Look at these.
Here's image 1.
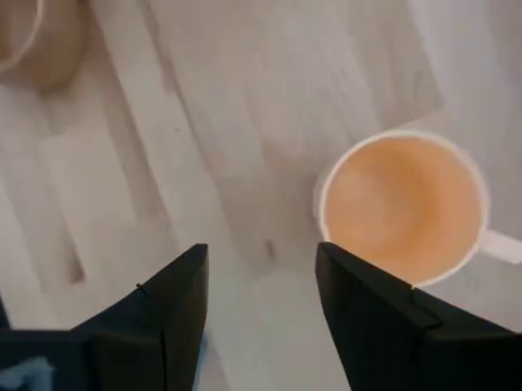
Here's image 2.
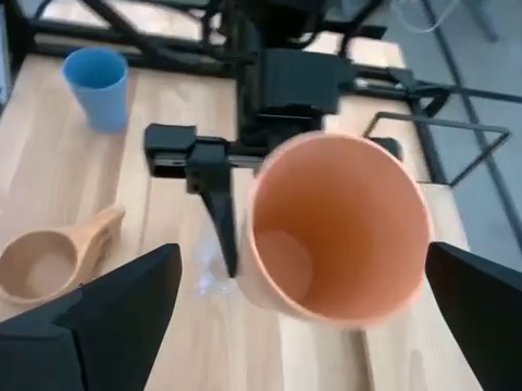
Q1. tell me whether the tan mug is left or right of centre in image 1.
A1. left

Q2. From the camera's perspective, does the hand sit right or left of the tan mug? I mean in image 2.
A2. right

